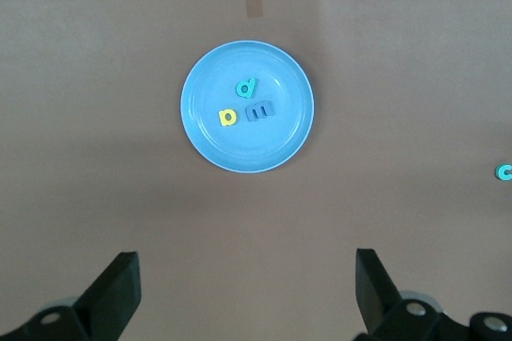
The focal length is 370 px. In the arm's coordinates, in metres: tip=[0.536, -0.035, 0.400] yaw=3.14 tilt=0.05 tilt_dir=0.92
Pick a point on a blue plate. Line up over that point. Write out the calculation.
Blue plate: pixel (247, 124)
Spot straight below the gripper: (274, 125)
Error right in the picture ≈ -0.041 m
Error up in the picture ≈ 0.002 m
Picture right, in the arm's axes = (cos(yaw), sin(yaw)) = (cos(3.14), sin(3.14)) = (-1.000, 0.002)
Picture up, in the arm's axes = (-sin(yaw), cos(yaw)) = (-0.002, -1.000)
Move = error right × picture right + error up × picture up = -0.041 × (-1.000, 0.002) + 0.002 × (-0.002, -1.000) = (0.041, -0.002) m
Goal = tip + move = (0.536, -0.035) + (0.041, -0.002) = (0.577, -0.037) m
Distance to move = √(0.041² + (-0.002)²) = 0.041 m
Already lined up (within 0.02 m)? 0.041 ≥ 0.02, so no
